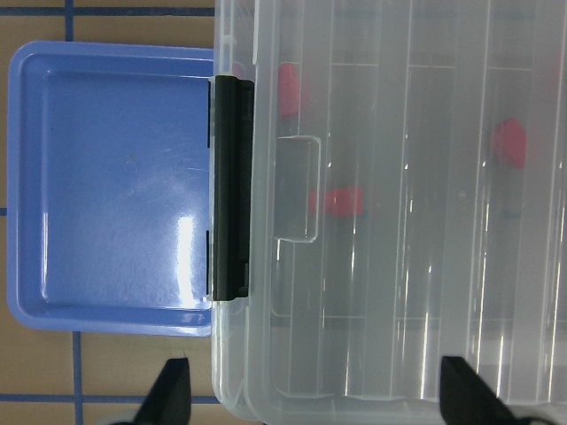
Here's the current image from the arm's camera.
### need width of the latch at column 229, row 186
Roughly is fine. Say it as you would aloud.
thirty-one millimetres

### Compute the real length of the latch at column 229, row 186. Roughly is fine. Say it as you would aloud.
one hundred seventy-five millimetres

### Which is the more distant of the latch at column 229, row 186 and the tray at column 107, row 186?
the tray

